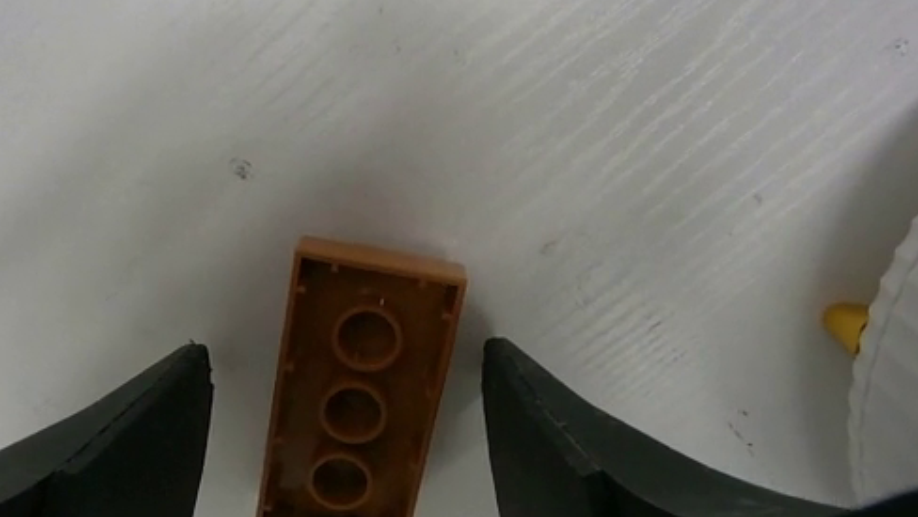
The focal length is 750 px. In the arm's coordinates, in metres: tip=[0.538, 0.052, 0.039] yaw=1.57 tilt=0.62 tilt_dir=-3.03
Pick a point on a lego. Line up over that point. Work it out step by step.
Lego: pixel (371, 313)
Where the gripper would land: (346, 357)
Error right in the image ≈ 0.006 m
Error up in the image ≈ 0.010 m
Image right, in the arm's axes = (cos(yaw), sin(yaw)) = (cos(1.57), sin(1.57)) = (0.001, 1.000)
Image up, in the arm's axes = (-sin(yaw), cos(yaw)) = (-1.000, 0.001)
Move = error right * image right + error up * image up = 0.006 * (0.001, 1.000) + 0.010 * (-1.000, 0.001) = (-0.010, 0.006) m
New position = tip + move = (0.538, 0.052) + (-0.010, 0.006) = (0.528, 0.058) m
Distance to move = sqrt((-0.010)^2 + 0.006^2) = 0.012 m
Lined up before moving (within 0.02 m)? 0.012 < 0.02, so yes
